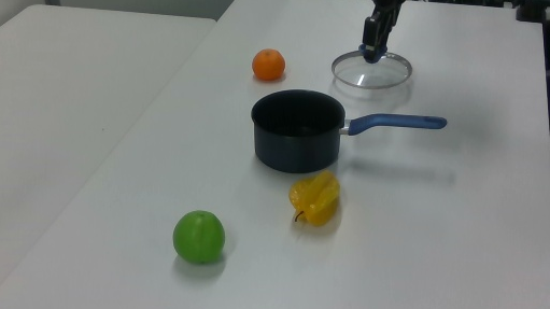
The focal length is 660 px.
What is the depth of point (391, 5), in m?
1.300
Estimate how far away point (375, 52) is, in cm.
137.0
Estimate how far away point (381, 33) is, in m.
1.341
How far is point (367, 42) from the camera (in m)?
1.341
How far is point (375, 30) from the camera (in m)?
1.309
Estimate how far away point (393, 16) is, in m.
1.354
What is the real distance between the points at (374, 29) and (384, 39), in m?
0.113
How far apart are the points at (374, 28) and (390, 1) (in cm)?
5.9
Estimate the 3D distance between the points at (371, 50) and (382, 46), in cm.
7.3
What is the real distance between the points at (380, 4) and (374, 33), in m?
0.057
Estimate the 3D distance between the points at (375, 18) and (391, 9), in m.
0.060
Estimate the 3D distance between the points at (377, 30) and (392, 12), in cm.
7.1
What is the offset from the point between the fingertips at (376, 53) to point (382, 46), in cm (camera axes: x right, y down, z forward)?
1.8, -1.7, 1.5
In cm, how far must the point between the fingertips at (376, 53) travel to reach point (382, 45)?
2.9
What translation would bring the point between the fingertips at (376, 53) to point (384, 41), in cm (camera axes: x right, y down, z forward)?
2.0, -2.6, 0.5
